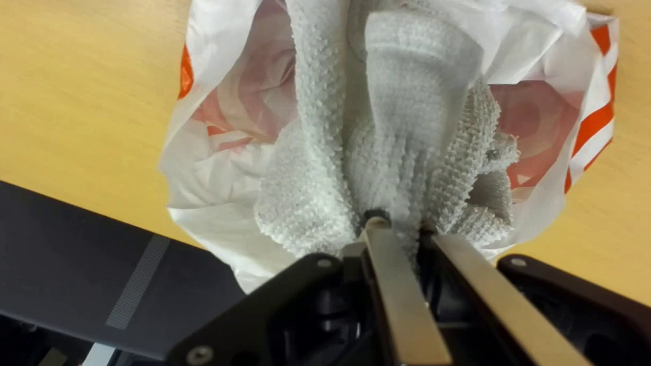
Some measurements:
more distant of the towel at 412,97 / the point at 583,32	point at 583,32
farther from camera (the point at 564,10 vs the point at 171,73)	point at 171,73
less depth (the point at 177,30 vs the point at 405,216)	point at 405,216
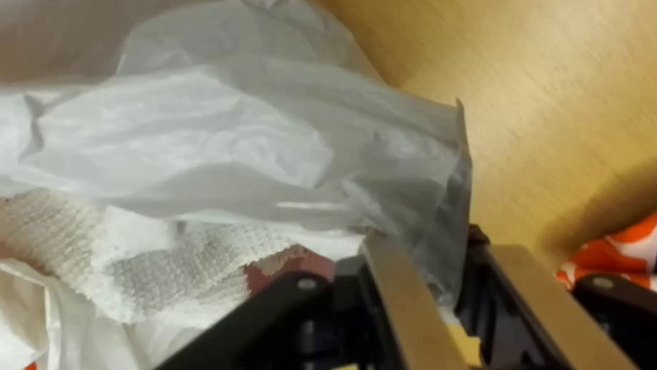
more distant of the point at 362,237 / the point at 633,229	point at 633,229
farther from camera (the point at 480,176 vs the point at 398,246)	point at 480,176
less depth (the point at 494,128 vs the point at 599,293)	point at 599,293
